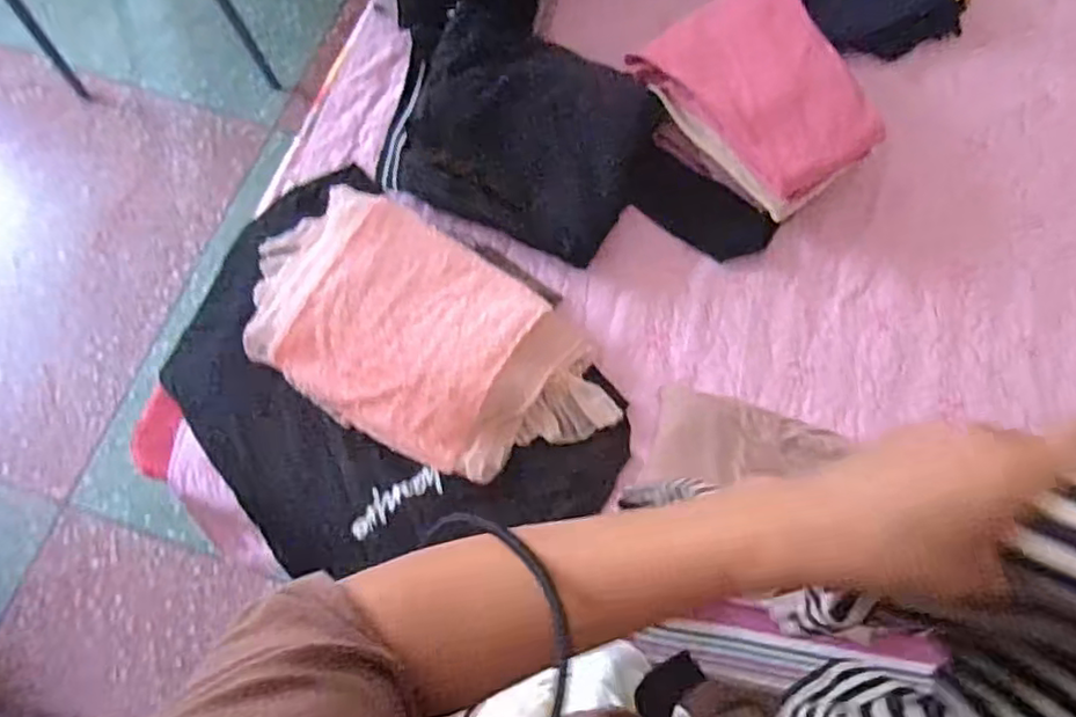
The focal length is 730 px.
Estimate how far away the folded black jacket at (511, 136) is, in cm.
95.5
